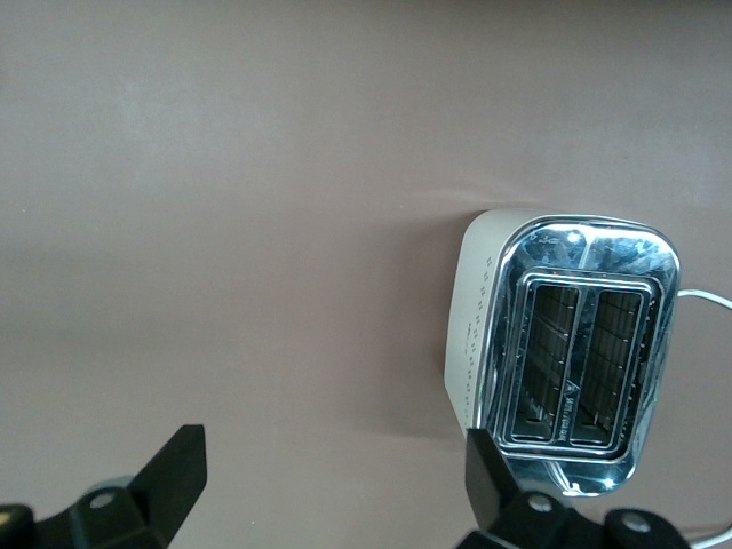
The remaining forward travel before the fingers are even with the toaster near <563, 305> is 0.211 meters.
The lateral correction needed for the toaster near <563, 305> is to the right.
